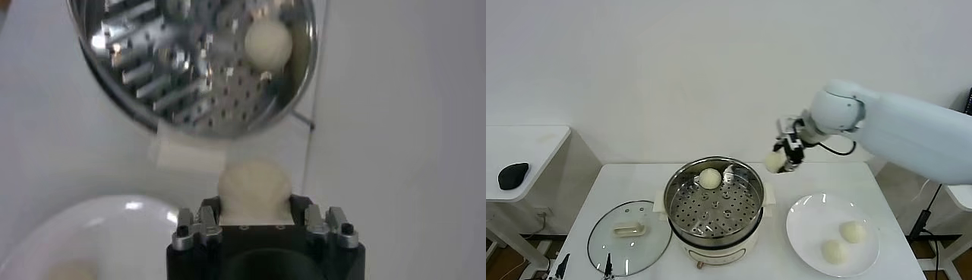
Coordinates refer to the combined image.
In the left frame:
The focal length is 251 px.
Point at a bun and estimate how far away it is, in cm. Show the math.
Position in the image: (255, 184)
Opposite edges: (219, 192), (291, 191)
Apparent size = √((291 - 219)² + (192 - 191)²) = 72 px
Physical size ≈ 6.4 cm
Distance from the camera = focal length × physical size / apparent size = 251 × 6.4 / 72 = 22.3 cm
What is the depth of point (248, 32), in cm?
36.1
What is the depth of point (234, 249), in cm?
14.3
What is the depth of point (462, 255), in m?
0.301
